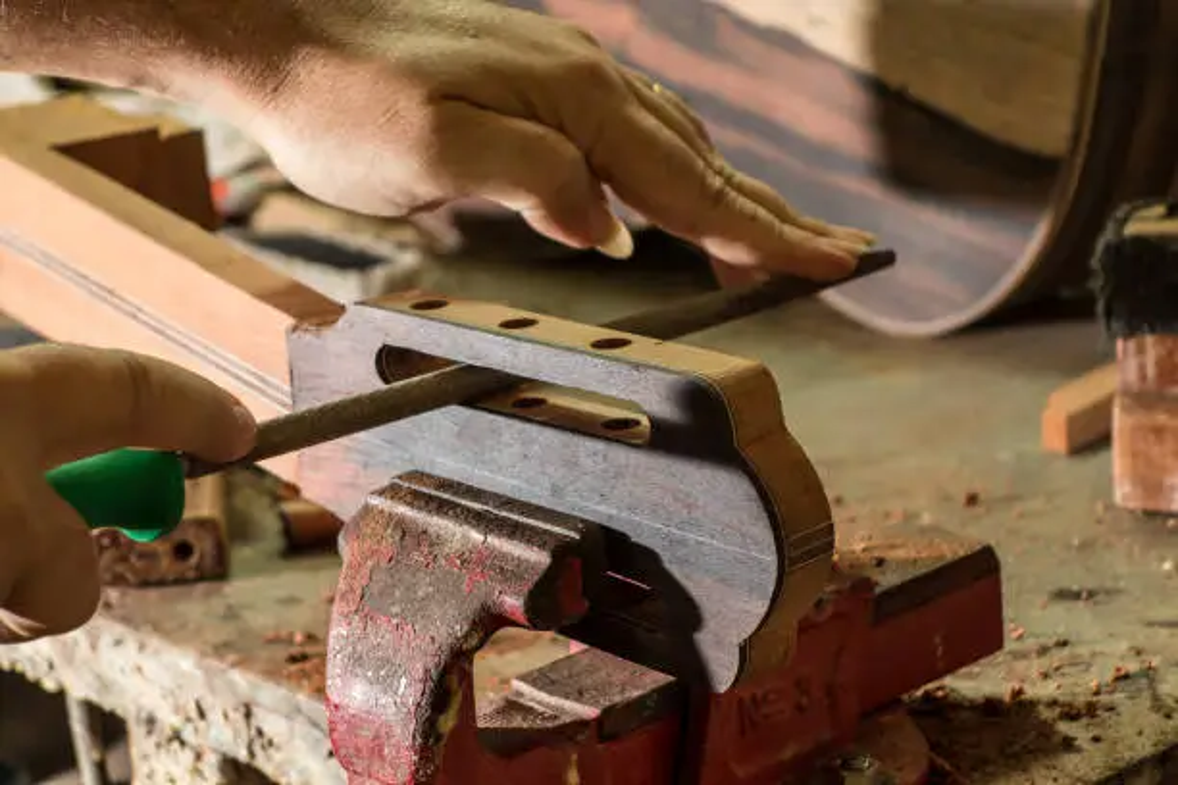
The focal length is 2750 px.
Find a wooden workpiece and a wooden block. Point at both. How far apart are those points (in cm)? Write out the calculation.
Wooden workpiece: at (1080, 412), depth ≈ 99.2 cm
Wooden block: at (174, 547), depth ≈ 91.7 cm
Difference in the image plane ≈ 31.9 cm
Depth difference = 99.2 - 91.7 = 7.5 cm
Straight-line distance = sqrt(difference in the image plane^2 + depth difference^2) = sqrt(31.9^2 + 7.5^2) = 32.8 cm
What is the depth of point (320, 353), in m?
0.760
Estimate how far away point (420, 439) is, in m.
0.732
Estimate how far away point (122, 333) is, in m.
0.853
